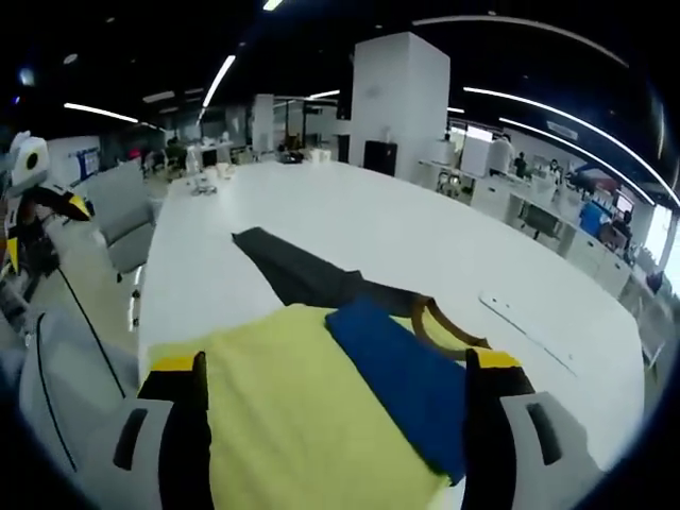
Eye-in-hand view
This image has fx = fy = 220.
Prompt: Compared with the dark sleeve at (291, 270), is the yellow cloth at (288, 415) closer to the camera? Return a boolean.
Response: true

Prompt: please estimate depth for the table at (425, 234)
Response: Estimated at 59.5cm.

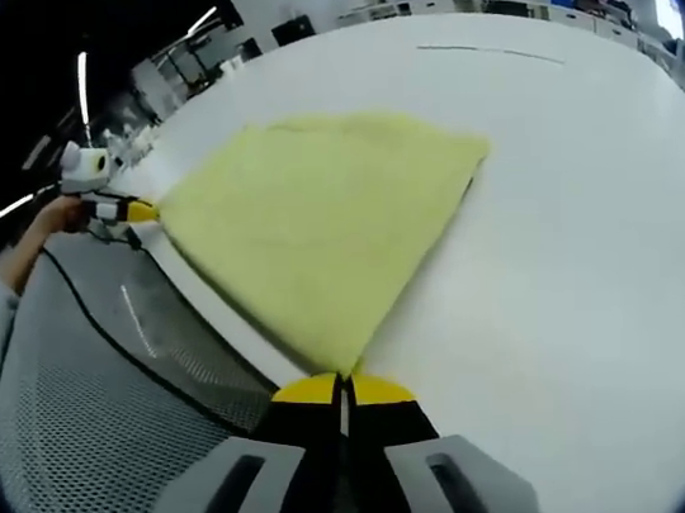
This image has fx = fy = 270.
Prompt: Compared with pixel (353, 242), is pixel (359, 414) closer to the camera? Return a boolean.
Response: true

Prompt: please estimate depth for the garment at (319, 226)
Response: Estimated at 18.8cm.

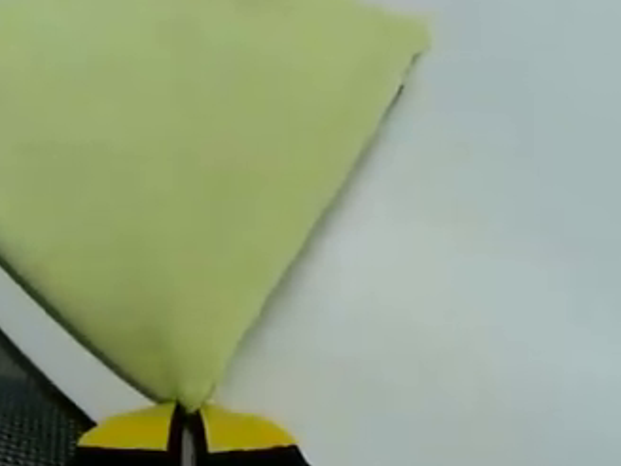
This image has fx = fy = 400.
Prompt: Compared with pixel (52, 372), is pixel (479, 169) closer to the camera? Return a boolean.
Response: false

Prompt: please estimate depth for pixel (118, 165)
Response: Estimated at 14.6cm.

